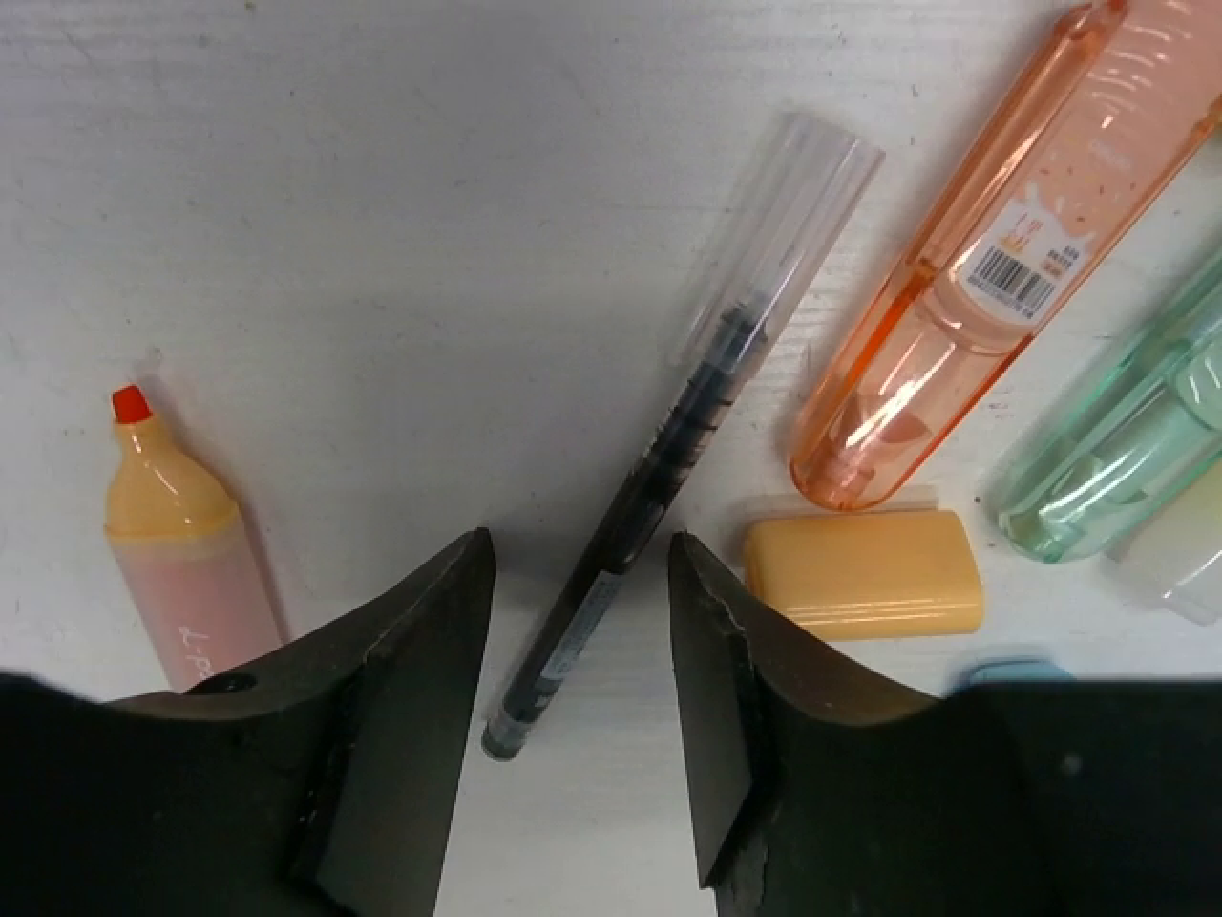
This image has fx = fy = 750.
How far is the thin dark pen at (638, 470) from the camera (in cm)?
15.0
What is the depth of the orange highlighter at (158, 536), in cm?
12.9
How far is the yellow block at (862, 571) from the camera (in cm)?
13.7
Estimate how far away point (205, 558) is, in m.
0.137
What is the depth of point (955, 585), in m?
0.131
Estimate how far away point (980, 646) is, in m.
0.163
